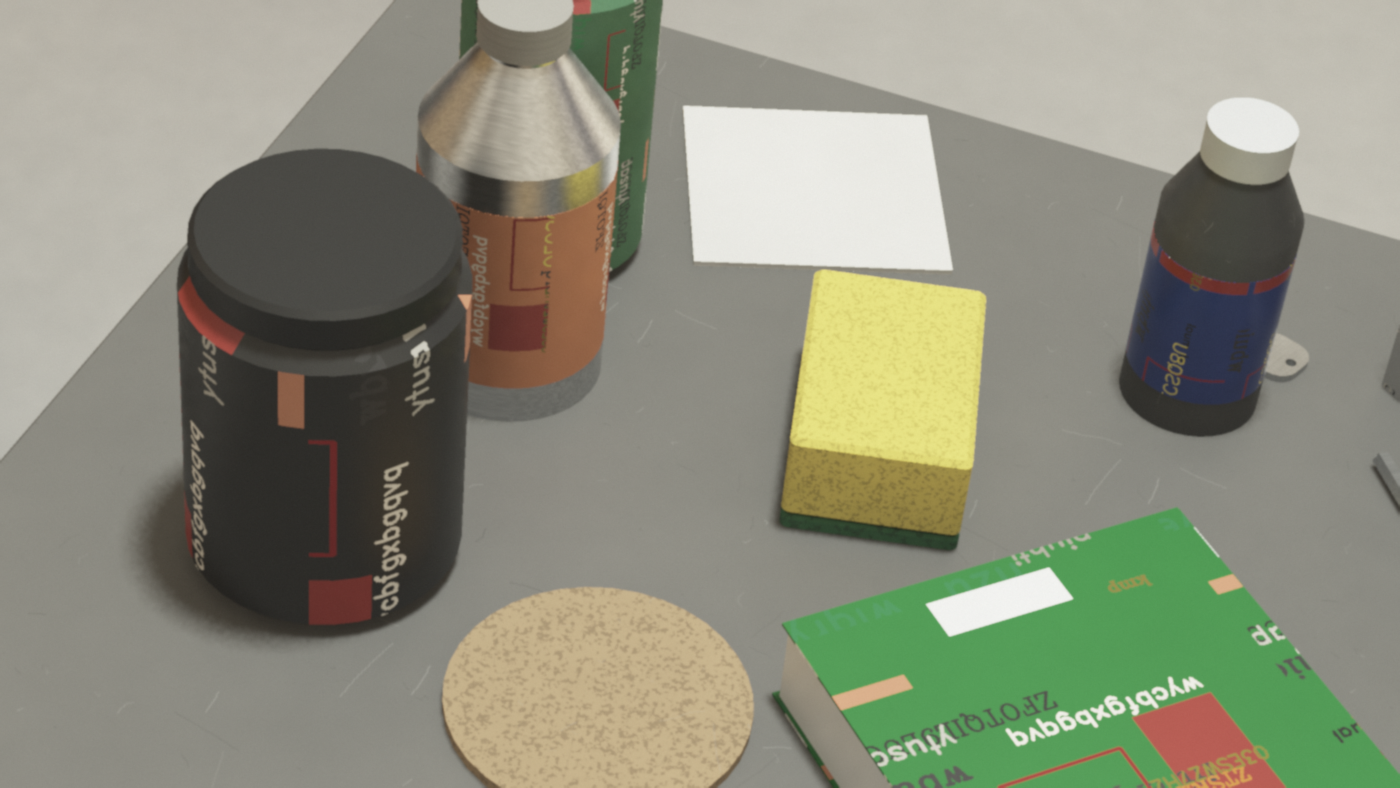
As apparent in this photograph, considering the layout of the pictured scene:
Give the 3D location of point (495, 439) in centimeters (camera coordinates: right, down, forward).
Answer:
(-6.9, 1.5, 104.8)

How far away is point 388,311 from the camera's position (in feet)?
2.94

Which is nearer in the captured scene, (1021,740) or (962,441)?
(1021,740)

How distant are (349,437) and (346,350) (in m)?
0.03

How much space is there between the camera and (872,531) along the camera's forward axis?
102.3cm

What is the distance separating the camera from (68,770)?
3.031 feet

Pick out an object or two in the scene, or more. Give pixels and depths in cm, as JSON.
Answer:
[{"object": "bottle", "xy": [527, 205], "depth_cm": 99.5}, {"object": "coaster", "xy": [597, 695], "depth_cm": 95.9}]

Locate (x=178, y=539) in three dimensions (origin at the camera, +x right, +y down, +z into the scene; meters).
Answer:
(-0.167, 0.047, 1.000)

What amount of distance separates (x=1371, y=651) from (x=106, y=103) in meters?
1.77

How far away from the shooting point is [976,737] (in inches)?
36.23

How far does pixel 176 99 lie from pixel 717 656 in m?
1.72

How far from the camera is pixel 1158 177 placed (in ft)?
3.90

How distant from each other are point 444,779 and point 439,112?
215 mm

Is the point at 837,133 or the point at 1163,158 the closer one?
the point at 837,133

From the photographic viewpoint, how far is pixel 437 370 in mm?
924

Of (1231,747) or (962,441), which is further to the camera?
(962,441)

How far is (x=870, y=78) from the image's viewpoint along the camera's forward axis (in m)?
2.71

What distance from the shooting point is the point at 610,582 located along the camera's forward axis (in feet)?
3.29
